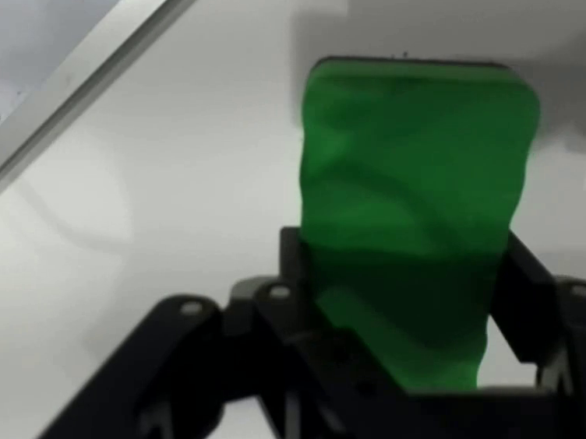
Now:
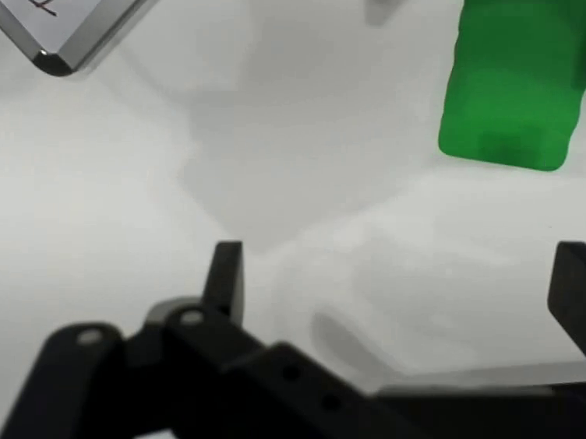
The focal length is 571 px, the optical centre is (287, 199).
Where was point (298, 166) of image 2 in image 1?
hidden
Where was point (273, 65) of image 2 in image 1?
[164, 227]
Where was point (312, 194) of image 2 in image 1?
hidden
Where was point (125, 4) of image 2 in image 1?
out of view
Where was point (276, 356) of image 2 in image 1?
on the gripper
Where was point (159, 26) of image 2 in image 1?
[33, 189]
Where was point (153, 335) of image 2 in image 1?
on the gripper
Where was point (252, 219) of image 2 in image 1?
hidden
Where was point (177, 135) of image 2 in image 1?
[57, 306]
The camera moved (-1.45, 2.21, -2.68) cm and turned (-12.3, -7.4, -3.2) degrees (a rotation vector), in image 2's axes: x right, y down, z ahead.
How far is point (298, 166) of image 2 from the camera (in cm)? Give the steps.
Match in image 1: hidden, so can't triangulate
Depth by eye ≈ 31.9 cm
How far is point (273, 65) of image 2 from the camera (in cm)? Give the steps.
Match in image 1: (164, 227)
Lens distortion: small
With the camera's turn undone = (164, 227) rotated by (12.3, 7.4, 3.2) degrees = (241, 99)
Parallax in y = 99 - 65 = 34 px
Pixels from centre = 99 - 199 = -100 px
Depth = (focal length * move down - pixels from centre * move ahead) / parallax = (571 * 2.21 - (-100) * (-2.68)) / 34 = (1261.91 - 268) / 34 = 993.91 / 34 = 29.2 cm
